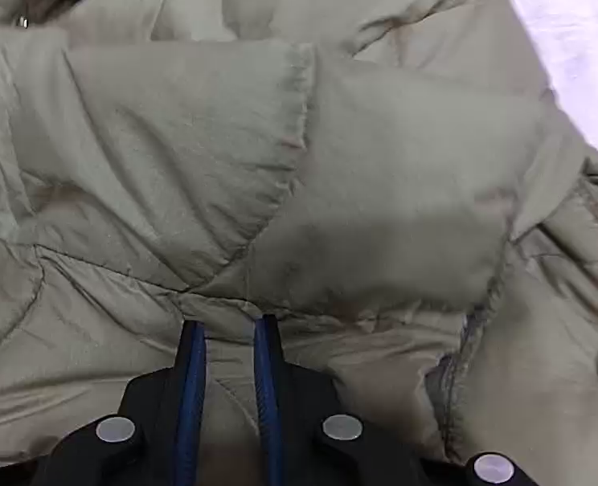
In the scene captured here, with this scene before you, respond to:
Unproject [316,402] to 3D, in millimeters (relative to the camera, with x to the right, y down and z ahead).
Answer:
(4, 30, 88)

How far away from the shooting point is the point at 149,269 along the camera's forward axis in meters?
0.118

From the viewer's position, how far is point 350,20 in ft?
0.413

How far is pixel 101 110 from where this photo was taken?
0.110m

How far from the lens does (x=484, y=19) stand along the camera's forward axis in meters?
0.126

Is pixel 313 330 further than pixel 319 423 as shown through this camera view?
Yes

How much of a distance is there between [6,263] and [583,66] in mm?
227

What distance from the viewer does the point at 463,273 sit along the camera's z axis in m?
0.108

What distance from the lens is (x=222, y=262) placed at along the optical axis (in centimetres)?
11.5

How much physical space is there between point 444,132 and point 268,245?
46 millimetres

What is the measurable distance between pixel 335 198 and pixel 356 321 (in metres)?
0.031

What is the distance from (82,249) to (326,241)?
0.212ft

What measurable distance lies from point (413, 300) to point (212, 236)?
4.9 cm

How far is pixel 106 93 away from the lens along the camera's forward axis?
110 millimetres

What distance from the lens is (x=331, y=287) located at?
112 mm

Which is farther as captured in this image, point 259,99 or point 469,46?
point 469,46

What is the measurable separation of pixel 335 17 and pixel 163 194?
0.069 metres

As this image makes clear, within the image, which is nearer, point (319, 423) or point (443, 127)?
point (319, 423)

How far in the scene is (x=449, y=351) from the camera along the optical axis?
110 mm

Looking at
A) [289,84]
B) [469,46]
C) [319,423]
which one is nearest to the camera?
[319,423]

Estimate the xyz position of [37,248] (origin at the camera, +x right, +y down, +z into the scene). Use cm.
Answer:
(-7.4, 0.2, 12.7)

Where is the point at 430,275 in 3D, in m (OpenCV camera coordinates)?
(0.030, 0.008, 0.109)

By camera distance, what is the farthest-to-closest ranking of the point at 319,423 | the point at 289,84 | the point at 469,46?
the point at 469,46, the point at 289,84, the point at 319,423
